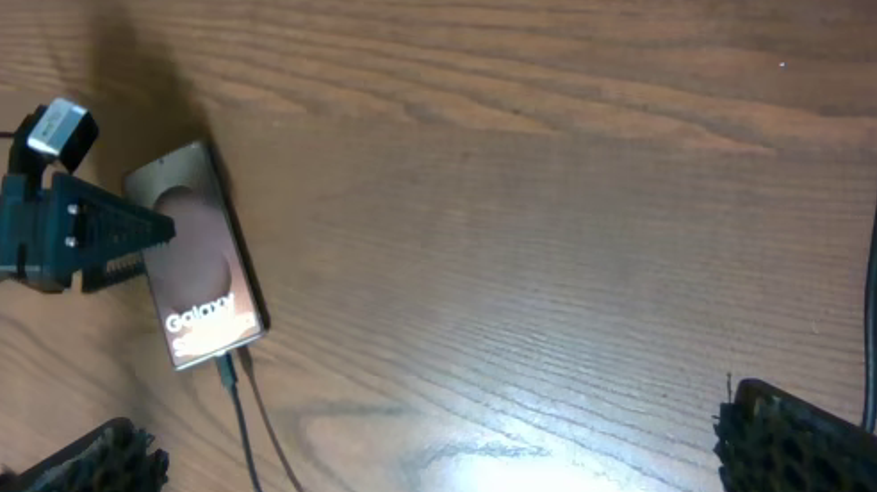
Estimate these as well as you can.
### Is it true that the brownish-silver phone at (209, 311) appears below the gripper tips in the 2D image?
no

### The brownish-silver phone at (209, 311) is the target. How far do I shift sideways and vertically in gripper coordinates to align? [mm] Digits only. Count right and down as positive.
-155, 157

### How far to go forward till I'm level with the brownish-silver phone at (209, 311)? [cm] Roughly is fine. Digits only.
30

